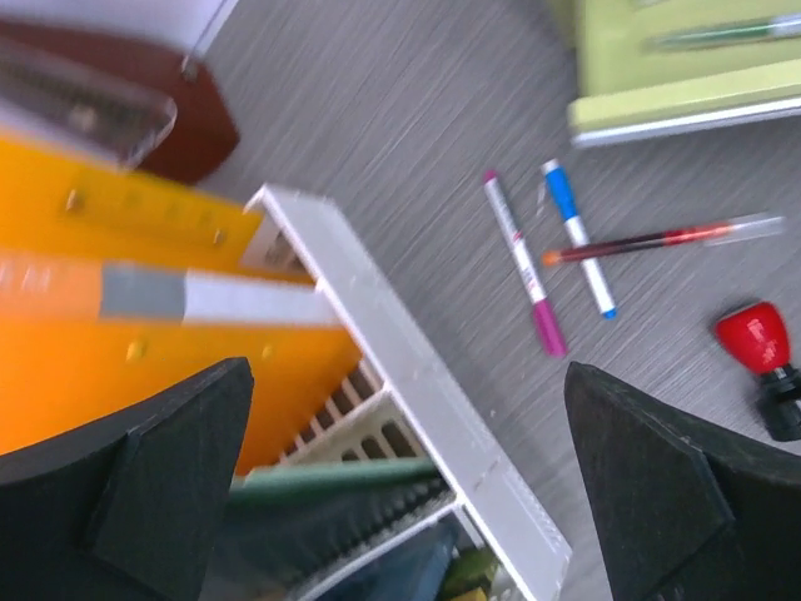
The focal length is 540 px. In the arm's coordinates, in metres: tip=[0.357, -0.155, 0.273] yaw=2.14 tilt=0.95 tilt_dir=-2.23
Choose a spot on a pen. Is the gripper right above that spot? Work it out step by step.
Pen: at (550, 334)
Where the gripper would land: (566, 328)
Offset right in the image ≈ -0.010 m
Offset up in the image ≈ -0.004 m
Image right, in the arm's axes = (cos(yaw), sin(yaw)) = (cos(2.14), sin(2.14)) = (-0.539, 0.842)
Image up, in the arm's axes = (-sin(yaw), cos(yaw)) = (-0.842, -0.539)
Move = offset right · image right + offset up · image up = -0.010 · (-0.539, 0.842) + (-0.004) · (-0.842, -0.539) = (0.009, -0.006) m
Target = tip + move = (0.357, -0.155) + (0.009, -0.006) = (0.366, -0.161) m
Distance to move = √(0.009² + (-0.006)²) = 0.011 m
Lined up (within 0.02 m)? 0.011 < 0.02, so yes
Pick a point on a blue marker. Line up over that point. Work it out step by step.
Blue marker: at (557, 182)
Where the gripper would land: (566, 328)
Offset right in the image ≈ -0.003 m
Offset up in the image ≈ 0.099 m
Image right, in the arm's axes = (cos(yaw), sin(yaw)) = (cos(2.14), sin(2.14)) = (-0.539, 0.842)
Image up, in the arm's axes = (-sin(yaw), cos(yaw)) = (-0.842, -0.539)
Move = offset right · image right + offset up · image up = -0.003 · (-0.539, 0.842) + 0.099 · (-0.842, -0.539) = (-0.082, -0.056) m
Target = tip + move = (0.357, -0.155) + (-0.082, -0.056) = (0.275, -0.211) m
Distance to move = √((-0.082)² + (-0.056)²) = 0.099 m
Lined up already (within 0.02 m)? 0.099 ≥ 0.02, so no
